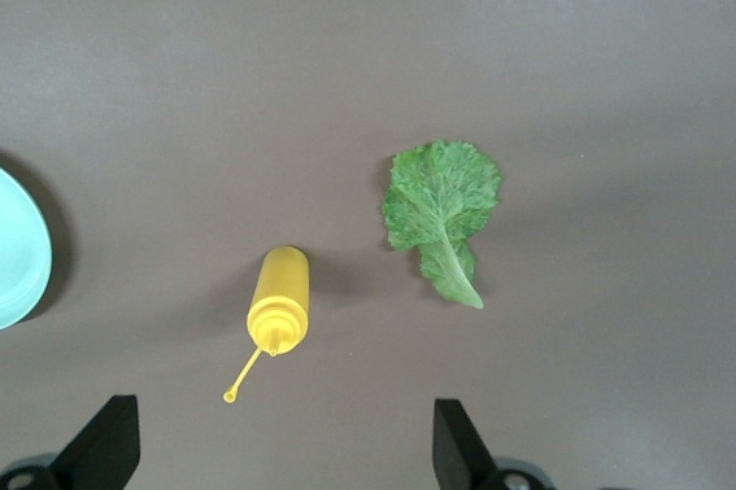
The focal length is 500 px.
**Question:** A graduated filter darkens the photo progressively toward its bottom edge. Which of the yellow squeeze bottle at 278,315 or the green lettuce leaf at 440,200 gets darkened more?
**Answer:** The yellow squeeze bottle.

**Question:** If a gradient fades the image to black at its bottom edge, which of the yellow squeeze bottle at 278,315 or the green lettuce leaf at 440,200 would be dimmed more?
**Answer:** The yellow squeeze bottle.

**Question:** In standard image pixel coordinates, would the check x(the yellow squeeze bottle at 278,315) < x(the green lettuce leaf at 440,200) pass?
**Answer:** Yes.

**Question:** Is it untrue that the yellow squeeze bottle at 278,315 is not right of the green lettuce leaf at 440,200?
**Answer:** No.

